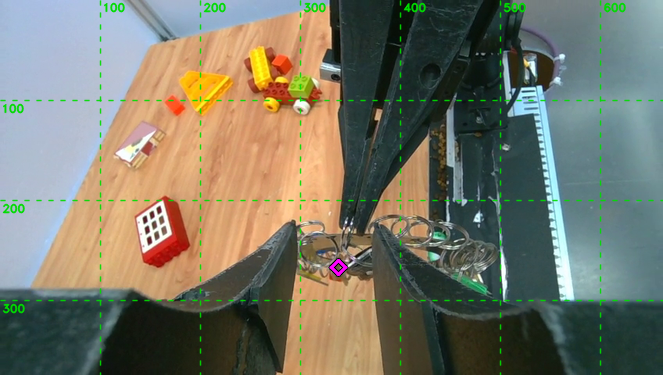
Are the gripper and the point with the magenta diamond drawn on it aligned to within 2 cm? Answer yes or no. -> No
